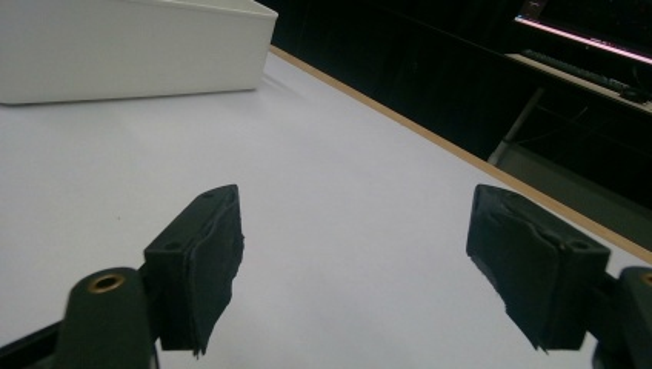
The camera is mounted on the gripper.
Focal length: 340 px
Between the point at (56, 211) and the bin seen at (131, 46), which is at greater depth?

The bin seen at (131, 46).

Would you say the point at (402, 139) is behind the point at (91, 51), depth-wise, from the camera's view? (Y/N)

Y.

The point at (22, 76) and the point at (176, 46): which one is nearer to the camera?

The point at (22, 76).

Can you estimate how far the point at (545, 53) is from the bin seen at (131, 46)? Roughly is fine.

165 cm.

depth from camera for the point at (545, 53)
Roughly is fine.

142 cm.

